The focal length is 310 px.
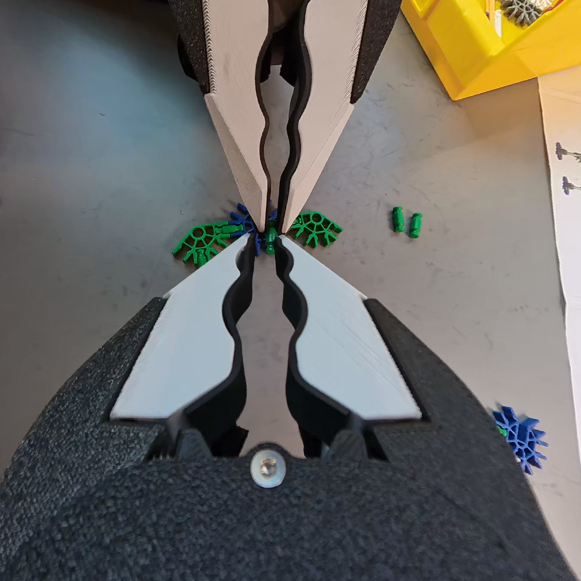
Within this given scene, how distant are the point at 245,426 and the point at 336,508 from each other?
5.30 inches

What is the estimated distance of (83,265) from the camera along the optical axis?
16.5cm

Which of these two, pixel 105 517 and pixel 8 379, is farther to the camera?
pixel 8 379

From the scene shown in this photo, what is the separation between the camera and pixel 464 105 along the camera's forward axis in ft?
0.822

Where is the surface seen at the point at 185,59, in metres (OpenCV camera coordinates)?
(-0.053, -0.115, 0.142)

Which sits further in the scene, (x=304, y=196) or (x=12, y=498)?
(x=304, y=196)

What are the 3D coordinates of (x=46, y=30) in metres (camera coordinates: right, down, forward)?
(-0.161, -0.172, 0.179)

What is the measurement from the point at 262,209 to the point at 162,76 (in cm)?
14.1

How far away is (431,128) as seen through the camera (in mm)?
239

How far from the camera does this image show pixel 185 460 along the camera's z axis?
53mm

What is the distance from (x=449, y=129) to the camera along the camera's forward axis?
0.243 m

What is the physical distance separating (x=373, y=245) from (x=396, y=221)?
2.3 cm

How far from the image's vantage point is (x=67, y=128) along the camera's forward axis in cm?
17.4

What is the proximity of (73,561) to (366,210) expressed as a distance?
212 millimetres

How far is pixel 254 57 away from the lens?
0.372ft

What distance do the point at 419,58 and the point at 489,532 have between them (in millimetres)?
311

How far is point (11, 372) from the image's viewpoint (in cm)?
15.0

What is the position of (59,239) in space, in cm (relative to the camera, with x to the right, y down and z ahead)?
(-13.3, -3.0, 16.4)

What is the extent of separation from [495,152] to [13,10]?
0.359 meters

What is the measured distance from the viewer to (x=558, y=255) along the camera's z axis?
246 millimetres
